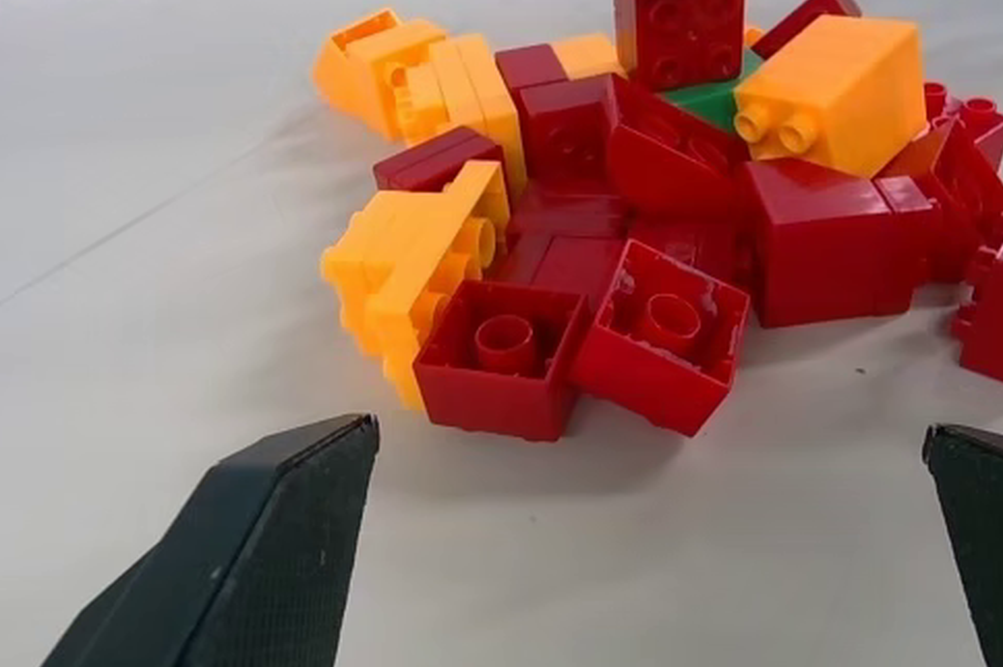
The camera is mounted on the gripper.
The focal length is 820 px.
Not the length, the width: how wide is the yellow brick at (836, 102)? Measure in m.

0.046

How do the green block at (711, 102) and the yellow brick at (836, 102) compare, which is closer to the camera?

yellow brick

